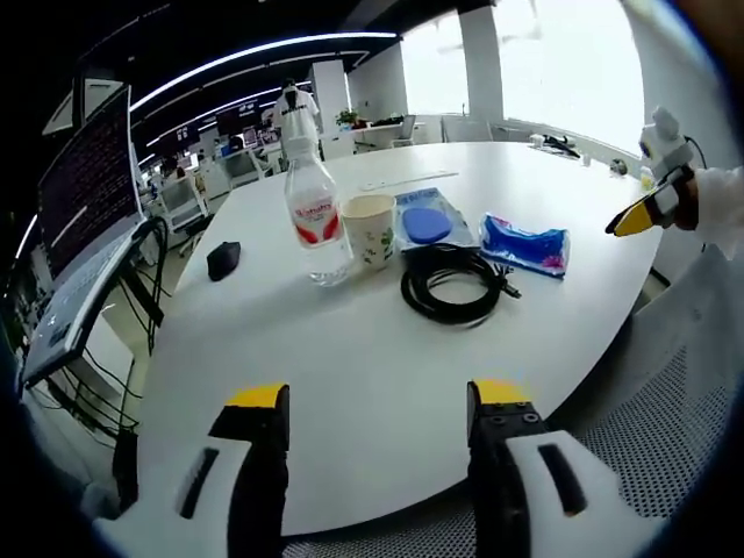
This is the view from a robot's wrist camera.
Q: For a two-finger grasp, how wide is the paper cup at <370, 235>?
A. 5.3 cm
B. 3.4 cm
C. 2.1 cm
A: A. 5.3 cm
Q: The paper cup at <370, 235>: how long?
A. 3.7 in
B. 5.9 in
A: A. 3.7 in
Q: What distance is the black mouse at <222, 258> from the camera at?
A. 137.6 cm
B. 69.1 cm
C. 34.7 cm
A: C. 34.7 cm
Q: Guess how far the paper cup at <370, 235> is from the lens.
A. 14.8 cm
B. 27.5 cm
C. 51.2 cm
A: B. 27.5 cm
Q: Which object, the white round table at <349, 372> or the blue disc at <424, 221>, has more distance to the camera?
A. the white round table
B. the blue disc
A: B. the blue disc
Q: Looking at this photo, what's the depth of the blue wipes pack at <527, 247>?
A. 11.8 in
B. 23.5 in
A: A. 11.8 in
